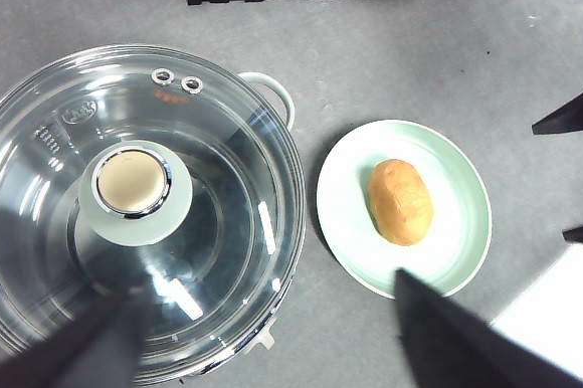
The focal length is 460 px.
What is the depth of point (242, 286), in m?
0.367
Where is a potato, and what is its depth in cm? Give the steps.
Location: (401, 207)
Endpoints: (382, 161), (416, 242)
Apparent size = sqrt((416 - 382)^2 + (242 - 161)^2) = 88 px
True size ≈ 9.2 cm
Distance from the camera = focal length * true size / apparent size = 460 * 9.2 / 88 = 48.1 cm
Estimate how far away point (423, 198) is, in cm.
47.3
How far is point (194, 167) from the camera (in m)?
0.449
